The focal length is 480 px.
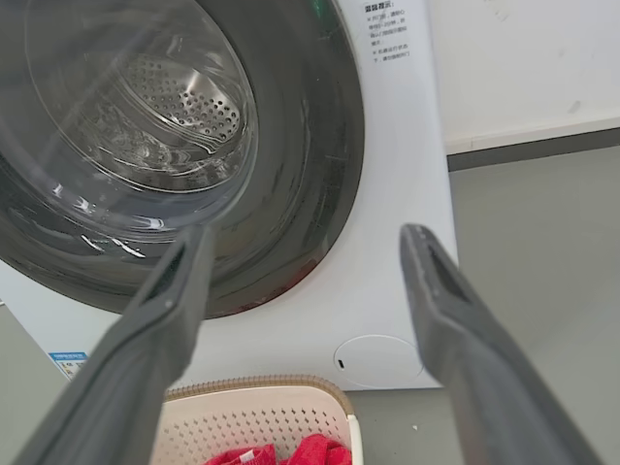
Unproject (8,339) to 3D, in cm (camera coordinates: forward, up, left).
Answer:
(104.8, -23.6, 66.6)

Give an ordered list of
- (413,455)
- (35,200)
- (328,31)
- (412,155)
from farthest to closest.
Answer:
(413,455), (35,200), (412,155), (328,31)

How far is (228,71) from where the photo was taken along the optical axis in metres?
0.482

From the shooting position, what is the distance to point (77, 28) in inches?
18.05

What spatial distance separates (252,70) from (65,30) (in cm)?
21.2

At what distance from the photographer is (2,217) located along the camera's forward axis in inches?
21.10

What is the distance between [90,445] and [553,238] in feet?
3.020

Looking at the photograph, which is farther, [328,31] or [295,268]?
[295,268]

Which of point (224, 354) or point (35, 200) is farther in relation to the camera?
point (224, 354)

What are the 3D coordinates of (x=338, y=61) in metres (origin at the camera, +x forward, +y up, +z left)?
(0.362, 0.129, -0.021)

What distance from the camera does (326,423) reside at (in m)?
0.599

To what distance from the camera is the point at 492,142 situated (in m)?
1.049

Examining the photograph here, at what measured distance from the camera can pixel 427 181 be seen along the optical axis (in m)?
0.464

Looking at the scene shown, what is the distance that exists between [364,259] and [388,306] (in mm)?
77

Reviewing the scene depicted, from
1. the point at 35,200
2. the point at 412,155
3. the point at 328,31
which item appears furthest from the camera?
the point at 35,200

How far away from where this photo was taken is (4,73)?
49.3 cm

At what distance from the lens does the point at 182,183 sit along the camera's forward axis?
1.859 feet

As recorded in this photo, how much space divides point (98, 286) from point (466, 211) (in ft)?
2.325

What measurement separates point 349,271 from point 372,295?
1.75 inches

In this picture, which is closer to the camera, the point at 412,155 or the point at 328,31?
the point at 328,31

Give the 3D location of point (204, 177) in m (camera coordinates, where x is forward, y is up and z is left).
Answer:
(0.555, 0.064, 0.124)

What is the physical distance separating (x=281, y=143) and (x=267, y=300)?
18.5cm

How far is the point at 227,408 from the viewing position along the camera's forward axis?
0.613m
